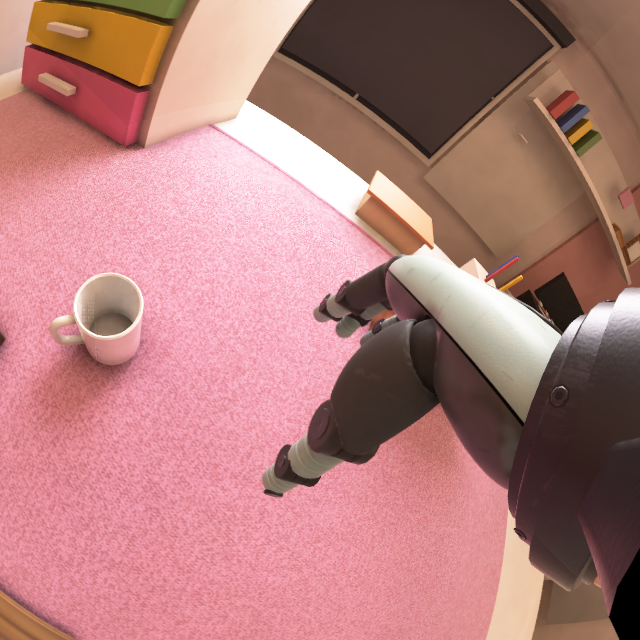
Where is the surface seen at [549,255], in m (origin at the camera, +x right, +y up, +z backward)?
(2.176, 0.611, -2.069)

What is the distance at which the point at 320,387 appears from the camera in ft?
1.47

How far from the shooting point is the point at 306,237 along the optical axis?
613 millimetres

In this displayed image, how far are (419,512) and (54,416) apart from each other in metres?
0.58

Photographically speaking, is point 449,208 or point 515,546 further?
point 449,208

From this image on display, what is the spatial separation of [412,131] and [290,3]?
1.71 m

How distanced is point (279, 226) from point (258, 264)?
131 mm

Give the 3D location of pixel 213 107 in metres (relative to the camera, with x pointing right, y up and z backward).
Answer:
(-0.283, 0.564, -0.580)

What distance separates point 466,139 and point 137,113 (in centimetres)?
218.2

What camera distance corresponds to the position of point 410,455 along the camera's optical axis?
48.2cm

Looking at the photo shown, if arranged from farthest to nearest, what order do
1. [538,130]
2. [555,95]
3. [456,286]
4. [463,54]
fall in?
[538,130] > [463,54] > [555,95] > [456,286]

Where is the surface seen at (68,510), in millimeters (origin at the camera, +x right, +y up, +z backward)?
(-271, -206, -174)

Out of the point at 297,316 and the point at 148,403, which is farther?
the point at 297,316

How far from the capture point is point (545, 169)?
1.57m

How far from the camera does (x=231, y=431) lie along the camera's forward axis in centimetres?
33.7

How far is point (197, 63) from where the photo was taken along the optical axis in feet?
1.25

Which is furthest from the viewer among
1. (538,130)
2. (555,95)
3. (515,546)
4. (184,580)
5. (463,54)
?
(538,130)

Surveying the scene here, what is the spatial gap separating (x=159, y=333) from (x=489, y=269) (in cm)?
288.2

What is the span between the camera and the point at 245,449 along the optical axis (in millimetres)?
335

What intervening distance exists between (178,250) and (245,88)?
0.60 m

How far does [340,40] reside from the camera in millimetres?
1380

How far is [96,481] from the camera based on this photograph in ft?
0.70

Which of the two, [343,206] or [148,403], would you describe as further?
[343,206]
